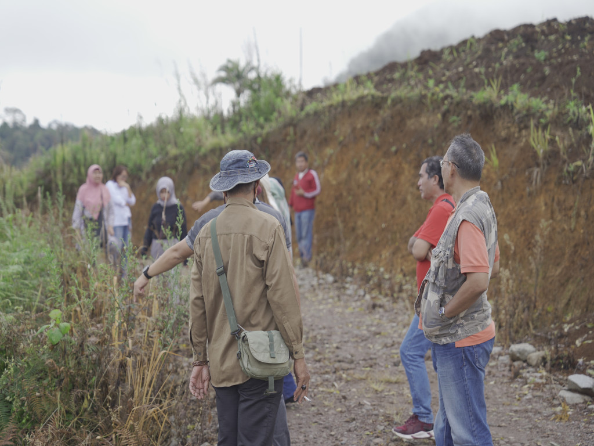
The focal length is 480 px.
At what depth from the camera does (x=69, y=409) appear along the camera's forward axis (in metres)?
3.28

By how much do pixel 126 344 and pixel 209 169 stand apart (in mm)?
11988

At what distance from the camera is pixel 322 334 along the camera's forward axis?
6781 millimetres

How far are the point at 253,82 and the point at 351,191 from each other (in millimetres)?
6627

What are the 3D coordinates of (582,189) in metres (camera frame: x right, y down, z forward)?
(4.34, -0.52, 7.29)

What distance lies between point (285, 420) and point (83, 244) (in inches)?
140

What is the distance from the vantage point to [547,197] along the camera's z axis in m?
7.77

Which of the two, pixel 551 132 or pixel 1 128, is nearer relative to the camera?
pixel 551 132

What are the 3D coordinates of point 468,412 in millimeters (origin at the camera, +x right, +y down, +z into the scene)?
(925, 1018, 2590)

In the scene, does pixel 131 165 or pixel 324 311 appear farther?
pixel 131 165

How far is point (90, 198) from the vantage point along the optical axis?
786cm

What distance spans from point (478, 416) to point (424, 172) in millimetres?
1774

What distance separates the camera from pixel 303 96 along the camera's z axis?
584 inches

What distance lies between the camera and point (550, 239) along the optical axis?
23.7 feet

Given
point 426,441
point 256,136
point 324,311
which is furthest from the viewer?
point 256,136

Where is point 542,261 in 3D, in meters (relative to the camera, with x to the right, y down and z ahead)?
(3.38, 0.52, 6.61)

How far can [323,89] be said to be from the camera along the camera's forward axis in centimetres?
1539

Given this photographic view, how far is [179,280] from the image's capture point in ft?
13.8

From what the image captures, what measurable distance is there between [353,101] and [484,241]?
10.4m

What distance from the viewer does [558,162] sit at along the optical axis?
25.8ft

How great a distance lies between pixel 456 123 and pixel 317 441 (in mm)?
7769

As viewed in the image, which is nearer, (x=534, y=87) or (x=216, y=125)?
(x=534, y=87)

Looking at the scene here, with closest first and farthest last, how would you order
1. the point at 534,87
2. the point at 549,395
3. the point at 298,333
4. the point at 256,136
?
the point at 298,333 < the point at 549,395 < the point at 534,87 < the point at 256,136
